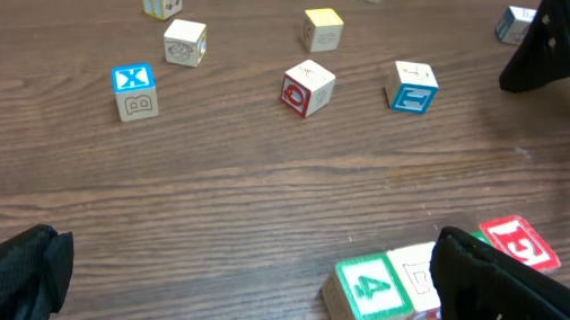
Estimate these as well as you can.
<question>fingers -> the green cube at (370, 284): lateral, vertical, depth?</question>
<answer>6.3 cm right, then 7.4 cm down, then 4.9 cm forward</answer>
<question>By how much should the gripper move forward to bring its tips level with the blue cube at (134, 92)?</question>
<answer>17.8 cm</answer>
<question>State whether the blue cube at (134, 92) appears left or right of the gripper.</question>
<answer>left</answer>
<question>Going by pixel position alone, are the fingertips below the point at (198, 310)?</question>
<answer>no</answer>
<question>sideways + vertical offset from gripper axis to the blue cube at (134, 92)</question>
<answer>7.5 cm left, then 2.9 cm down</answer>
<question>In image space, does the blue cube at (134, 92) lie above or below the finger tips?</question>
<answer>above</answer>
